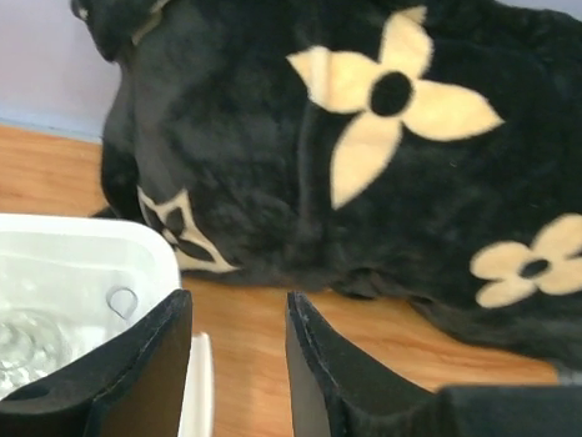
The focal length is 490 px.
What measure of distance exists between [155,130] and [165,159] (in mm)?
26

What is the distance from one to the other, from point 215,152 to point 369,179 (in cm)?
12.2

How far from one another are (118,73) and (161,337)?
510 mm

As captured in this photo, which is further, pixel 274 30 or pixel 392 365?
pixel 392 365

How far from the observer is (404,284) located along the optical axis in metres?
0.44

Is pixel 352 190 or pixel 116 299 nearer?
pixel 352 190

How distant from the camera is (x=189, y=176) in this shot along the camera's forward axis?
41.2 centimetres

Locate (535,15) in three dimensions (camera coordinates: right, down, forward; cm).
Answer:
(19.3, -16.1, 40.3)

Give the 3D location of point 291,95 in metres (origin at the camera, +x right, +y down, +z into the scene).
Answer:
(0.000, -0.088, 0.354)

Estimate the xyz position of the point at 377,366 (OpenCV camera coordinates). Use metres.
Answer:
(0.016, 0.027, 0.089)

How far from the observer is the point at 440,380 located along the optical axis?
1.782 feet

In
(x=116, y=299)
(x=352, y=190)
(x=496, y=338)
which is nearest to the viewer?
(x=352, y=190)

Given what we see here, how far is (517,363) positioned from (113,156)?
0.52m

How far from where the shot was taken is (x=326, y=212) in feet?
1.28

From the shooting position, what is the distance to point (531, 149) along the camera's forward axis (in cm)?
37.4

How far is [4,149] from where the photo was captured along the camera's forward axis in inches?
22.25

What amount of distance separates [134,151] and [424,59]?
288mm

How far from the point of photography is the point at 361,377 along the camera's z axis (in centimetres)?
8.1

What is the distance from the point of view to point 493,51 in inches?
15.04

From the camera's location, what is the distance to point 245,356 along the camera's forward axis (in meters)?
0.50

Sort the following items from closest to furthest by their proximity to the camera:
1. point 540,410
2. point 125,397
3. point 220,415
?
1. point 540,410
2. point 125,397
3. point 220,415

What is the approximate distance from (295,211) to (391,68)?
130 mm
